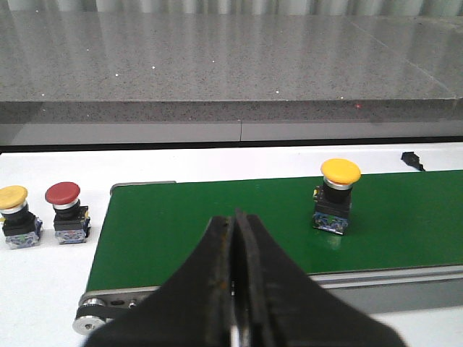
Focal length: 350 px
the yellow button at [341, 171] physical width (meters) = 0.038
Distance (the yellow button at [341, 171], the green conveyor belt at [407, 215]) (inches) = 4.7
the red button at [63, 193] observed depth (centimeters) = 42.0
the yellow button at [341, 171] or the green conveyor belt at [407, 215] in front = yellow button
